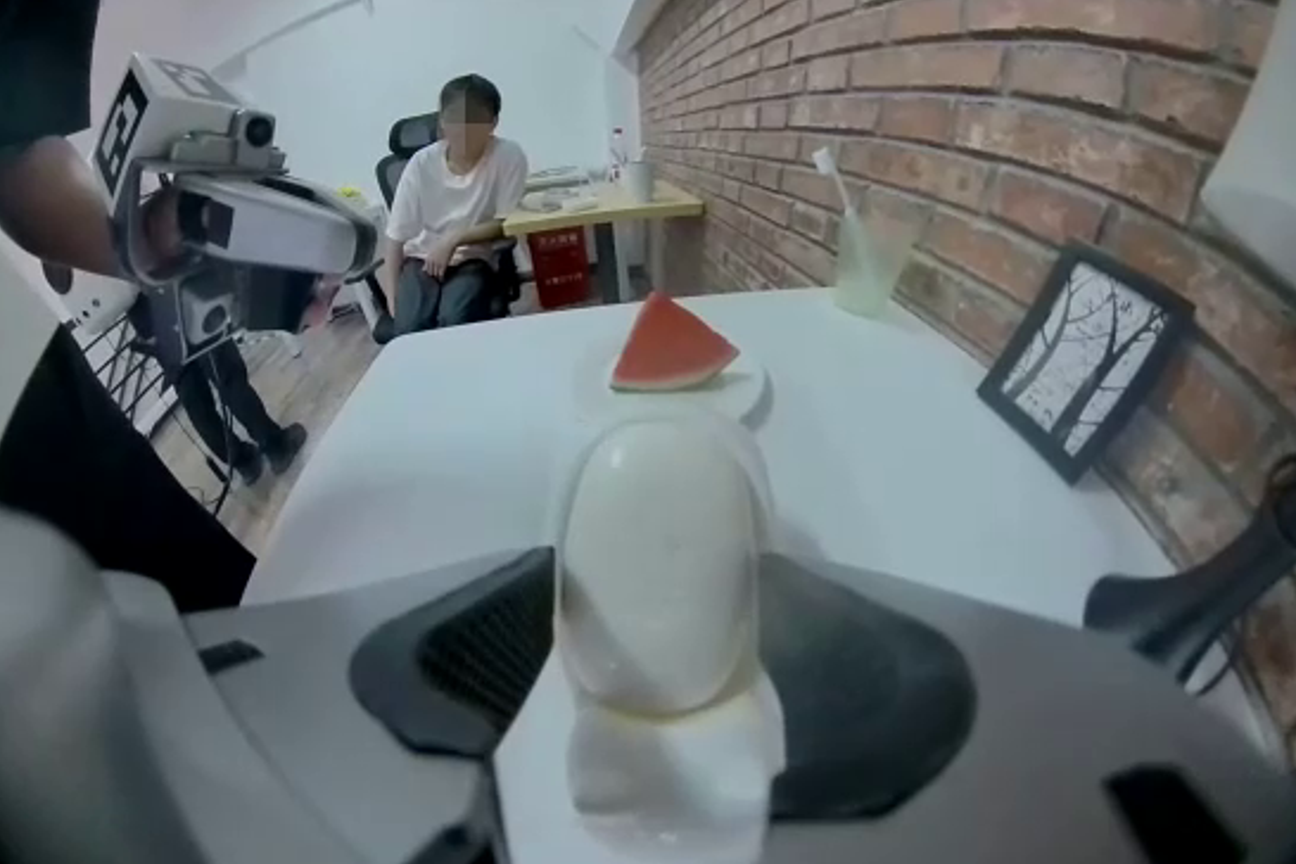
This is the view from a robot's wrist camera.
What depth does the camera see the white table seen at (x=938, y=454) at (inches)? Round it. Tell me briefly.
It's 8 inches away.
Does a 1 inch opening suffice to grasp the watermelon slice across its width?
No
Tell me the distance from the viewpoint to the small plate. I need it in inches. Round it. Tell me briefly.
It's 10 inches away.
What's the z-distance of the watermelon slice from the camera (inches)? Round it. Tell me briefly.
9 inches.
